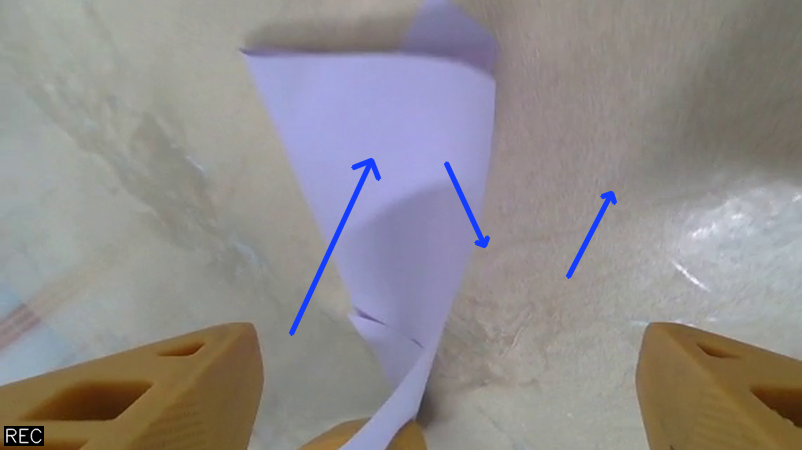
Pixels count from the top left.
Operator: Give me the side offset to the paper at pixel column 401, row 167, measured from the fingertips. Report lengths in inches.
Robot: Roughly 0.5 inches left for the paper at pixel column 401, row 167.
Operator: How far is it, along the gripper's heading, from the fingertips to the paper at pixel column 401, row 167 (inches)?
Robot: Something like 2.4 inches.
